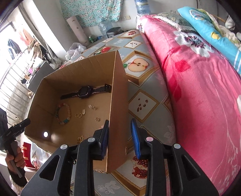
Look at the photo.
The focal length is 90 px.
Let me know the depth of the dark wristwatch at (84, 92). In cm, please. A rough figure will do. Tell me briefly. About 28 cm from the camera.
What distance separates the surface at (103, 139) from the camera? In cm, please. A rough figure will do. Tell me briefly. The camera is 8 cm from the surface at (103, 139).
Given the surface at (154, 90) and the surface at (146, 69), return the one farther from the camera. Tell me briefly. I'd go with the surface at (146, 69).
